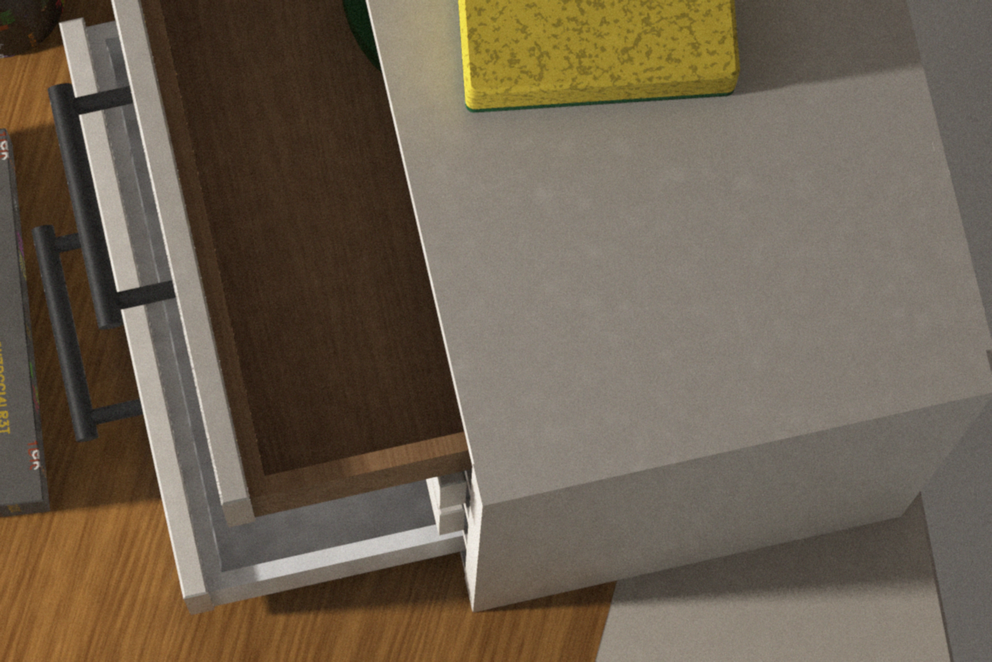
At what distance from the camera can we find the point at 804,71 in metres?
1.864

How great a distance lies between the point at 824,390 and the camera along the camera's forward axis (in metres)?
1.839

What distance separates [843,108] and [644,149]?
86 millimetres

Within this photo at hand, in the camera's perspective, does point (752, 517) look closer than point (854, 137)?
No

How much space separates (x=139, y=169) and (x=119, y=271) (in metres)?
0.093

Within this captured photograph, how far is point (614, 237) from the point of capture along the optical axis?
6.068 ft

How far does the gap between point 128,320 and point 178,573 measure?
12.5 cm

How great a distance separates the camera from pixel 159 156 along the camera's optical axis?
187.3cm

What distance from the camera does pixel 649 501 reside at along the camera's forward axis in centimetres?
193.2

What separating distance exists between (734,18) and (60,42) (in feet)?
1.716

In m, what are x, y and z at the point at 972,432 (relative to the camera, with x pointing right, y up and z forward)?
(0.309, -0.066, 2.881)

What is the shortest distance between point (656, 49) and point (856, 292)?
0.433 feet

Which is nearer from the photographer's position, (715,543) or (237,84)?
(237,84)

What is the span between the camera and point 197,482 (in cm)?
213.1

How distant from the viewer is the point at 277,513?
2.184 metres

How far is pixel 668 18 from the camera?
6.005 ft

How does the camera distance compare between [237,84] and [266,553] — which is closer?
[237,84]

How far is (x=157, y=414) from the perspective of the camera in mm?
2124

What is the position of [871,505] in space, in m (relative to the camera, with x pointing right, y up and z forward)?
(0.181, -0.084, 2.136)

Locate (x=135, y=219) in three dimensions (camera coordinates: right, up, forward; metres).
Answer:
(-0.175, 0.054, 2.154)

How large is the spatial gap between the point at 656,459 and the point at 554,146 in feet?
0.456
